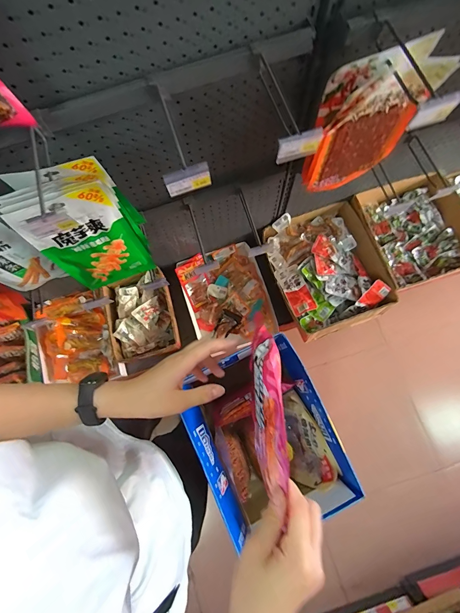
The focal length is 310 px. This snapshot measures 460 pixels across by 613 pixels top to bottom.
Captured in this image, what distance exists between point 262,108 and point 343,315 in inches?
27.69

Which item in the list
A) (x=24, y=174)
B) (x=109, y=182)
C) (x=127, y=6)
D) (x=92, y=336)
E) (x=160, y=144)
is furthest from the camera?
(x=92, y=336)

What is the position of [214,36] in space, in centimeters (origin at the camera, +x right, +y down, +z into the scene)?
(-2.3, -40.4, 46.8)

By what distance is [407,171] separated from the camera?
3.507 feet

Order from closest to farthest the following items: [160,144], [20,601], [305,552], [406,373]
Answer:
[20,601] < [305,552] < [160,144] < [406,373]

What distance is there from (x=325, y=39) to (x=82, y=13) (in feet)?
1.260

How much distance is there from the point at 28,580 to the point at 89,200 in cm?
44.5

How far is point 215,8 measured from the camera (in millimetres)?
437

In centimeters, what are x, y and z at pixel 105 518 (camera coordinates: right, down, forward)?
(-12.2, 20.7, 30.6)

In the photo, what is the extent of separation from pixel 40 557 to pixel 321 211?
115.0cm

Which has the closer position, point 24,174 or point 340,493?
point 24,174

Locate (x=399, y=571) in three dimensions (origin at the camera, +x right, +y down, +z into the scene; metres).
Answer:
(0.582, 0.912, 1.079)

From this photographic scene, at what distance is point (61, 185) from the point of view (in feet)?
1.511

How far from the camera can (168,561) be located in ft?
1.442

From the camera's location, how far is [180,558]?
467mm

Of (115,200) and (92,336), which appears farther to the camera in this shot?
(92,336)

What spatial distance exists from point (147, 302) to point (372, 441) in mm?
1024

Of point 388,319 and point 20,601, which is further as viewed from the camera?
point 388,319

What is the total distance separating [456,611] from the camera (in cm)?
92.4

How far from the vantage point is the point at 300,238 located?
1.137 meters

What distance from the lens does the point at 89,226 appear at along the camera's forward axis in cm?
52.3

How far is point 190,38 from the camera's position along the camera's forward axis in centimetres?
46.2

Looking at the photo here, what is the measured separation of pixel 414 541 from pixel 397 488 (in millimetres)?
164
